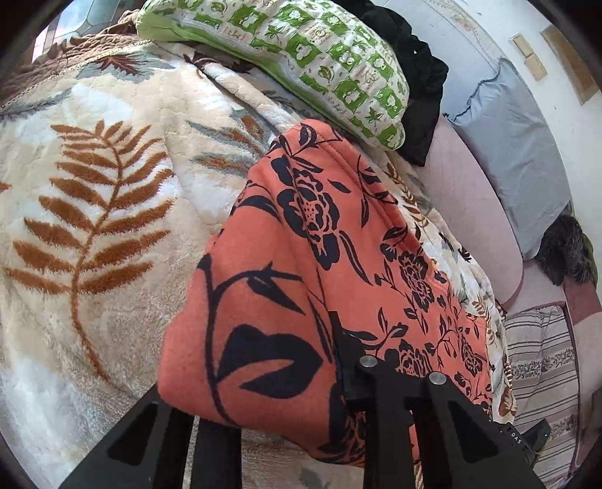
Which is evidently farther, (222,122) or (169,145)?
(222,122)

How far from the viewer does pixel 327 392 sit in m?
0.063

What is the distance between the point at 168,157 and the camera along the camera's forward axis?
0.131 meters

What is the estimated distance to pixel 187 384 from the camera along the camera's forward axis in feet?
0.160

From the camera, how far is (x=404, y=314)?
0.192 metres

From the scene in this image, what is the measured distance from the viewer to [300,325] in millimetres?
75

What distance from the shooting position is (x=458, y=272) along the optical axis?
42.6 centimetres

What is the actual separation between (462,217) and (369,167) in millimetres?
426

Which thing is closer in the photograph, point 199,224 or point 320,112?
point 199,224

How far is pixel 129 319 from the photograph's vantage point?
0.282ft

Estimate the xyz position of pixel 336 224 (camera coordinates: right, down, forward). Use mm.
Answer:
(27, -26, 171)

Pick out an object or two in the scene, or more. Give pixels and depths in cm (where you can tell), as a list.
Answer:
- pillow (320, 60): 22.5 cm
- blanket (94, 188)
- garment (301, 263)

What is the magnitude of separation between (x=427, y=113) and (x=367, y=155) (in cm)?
19.2

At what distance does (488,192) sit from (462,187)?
12.4cm

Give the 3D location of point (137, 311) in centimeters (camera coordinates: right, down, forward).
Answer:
(-8.0, 2.6, 9.1)

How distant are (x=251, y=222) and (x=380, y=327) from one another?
0.124 meters

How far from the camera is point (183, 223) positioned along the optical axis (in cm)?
12.2
